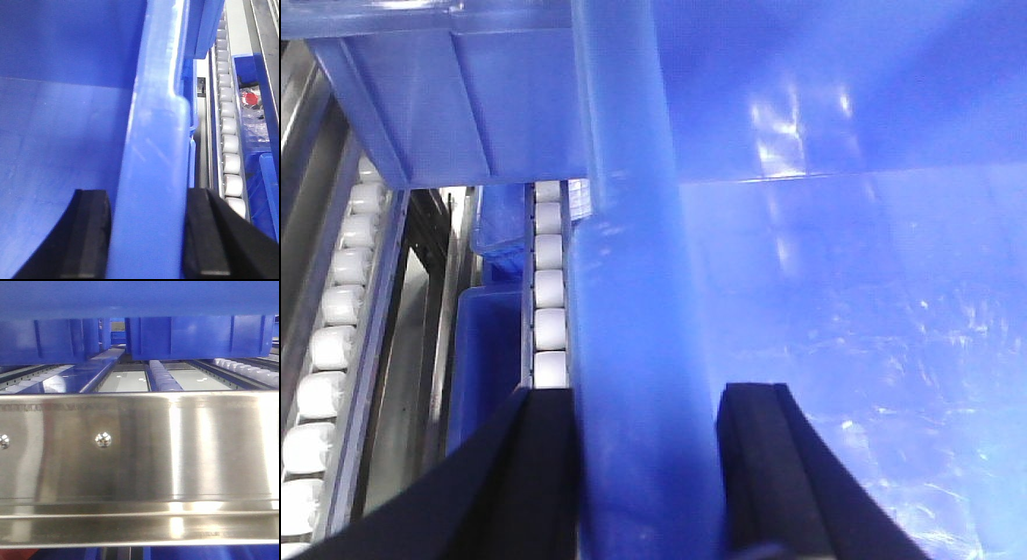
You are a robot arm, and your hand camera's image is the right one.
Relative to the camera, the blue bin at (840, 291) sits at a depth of 30 cm.
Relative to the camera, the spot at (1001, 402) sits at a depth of 28 cm.
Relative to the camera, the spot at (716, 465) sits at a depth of 9 cm.
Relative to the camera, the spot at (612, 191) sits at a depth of 12 cm.
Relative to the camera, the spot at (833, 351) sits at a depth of 29 cm.
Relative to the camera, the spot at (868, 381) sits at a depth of 28 cm.
